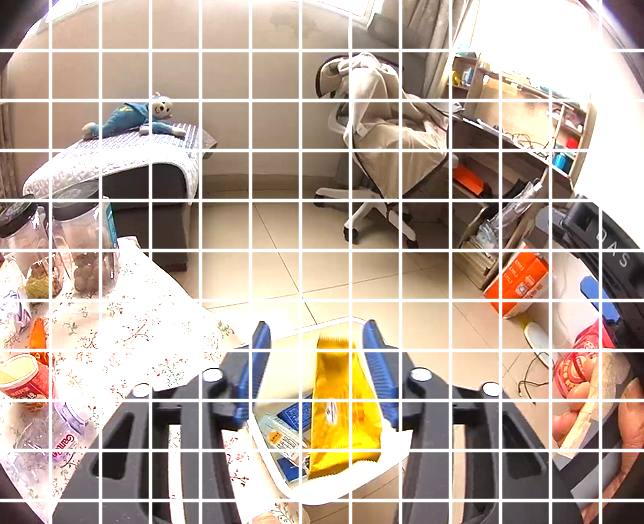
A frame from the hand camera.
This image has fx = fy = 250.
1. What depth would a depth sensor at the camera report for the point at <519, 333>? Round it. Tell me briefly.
About 84 cm from the camera.
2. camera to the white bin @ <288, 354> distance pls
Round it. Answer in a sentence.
It's 34 cm away.
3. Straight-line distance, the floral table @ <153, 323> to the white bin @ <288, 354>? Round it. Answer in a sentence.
The distance is about 20 cm.
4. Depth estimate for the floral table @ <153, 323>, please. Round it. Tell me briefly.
28 cm.
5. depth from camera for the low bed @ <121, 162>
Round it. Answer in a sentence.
The low bed @ <121, 162> sits about 41 cm away.
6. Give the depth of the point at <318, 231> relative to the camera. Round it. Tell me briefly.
Around 107 cm.
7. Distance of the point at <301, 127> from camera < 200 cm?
yes
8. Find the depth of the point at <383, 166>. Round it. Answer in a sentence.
Its depth is about 78 cm.
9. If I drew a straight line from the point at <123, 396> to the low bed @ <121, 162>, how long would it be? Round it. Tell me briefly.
Close to 51 cm.
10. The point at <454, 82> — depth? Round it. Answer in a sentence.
It's 112 cm away.
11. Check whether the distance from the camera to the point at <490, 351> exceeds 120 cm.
no
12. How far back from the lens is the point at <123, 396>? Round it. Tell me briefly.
Estimated at 19 cm.
